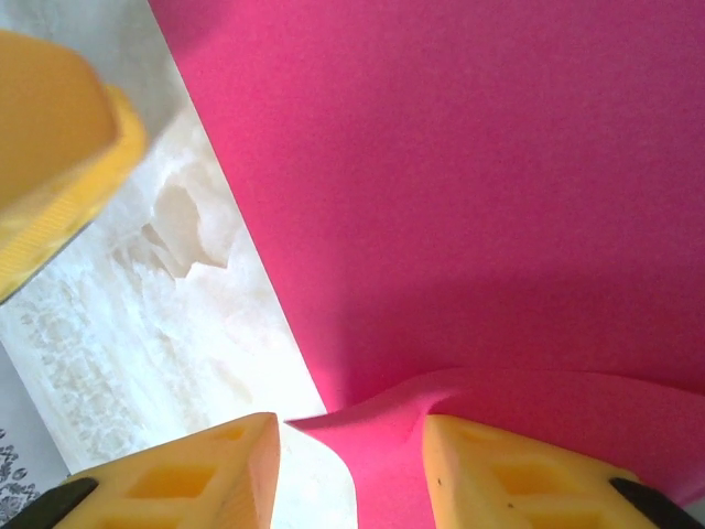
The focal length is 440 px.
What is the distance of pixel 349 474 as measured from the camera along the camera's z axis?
0.121 m

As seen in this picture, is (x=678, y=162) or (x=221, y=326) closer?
(x=678, y=162)

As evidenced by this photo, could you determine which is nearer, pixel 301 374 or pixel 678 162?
pixel 678 162

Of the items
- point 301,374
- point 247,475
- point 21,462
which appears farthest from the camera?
point 21,462

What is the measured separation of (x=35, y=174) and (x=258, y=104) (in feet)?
0.137

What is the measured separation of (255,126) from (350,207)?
0.028m

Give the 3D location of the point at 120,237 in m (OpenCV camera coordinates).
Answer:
(-0.084, -0.012, 0.156)

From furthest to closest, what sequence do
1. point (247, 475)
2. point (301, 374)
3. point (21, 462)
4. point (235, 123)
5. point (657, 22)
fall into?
point (21, 462)
point (301, 374)
point (235, 123)
point (247, 475)
point (657, 22)

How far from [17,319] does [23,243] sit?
36.2 cm

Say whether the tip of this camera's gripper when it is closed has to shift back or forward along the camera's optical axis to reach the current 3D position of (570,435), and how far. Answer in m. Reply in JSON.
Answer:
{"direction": "back", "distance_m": 0.025}

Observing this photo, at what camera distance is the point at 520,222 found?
0.207 feet

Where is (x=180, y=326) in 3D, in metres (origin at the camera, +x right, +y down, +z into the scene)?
(-0.061, 0.020, 0.152)

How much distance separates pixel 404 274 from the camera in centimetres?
8.0

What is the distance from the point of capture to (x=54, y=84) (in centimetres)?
6.5

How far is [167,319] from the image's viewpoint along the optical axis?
157 millimetres

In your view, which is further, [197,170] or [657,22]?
[197,170]

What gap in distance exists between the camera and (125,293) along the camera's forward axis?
0.175 meters

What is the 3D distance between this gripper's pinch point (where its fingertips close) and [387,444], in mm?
9

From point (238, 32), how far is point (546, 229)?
0.221ft

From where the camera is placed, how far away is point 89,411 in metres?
0.311

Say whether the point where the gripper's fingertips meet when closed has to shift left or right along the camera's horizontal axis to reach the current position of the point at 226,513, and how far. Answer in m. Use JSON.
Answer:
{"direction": "left", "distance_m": 0.018}

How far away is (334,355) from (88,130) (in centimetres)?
6.5

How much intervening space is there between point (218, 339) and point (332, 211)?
0.072 metres

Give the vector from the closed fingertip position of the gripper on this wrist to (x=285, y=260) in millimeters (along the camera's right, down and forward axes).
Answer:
(-16, -37, 6)

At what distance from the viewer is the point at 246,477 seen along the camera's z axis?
0.068 m

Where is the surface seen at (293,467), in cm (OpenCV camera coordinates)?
(-1.9, 6.4, 13.9)

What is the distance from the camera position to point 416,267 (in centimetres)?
7.8
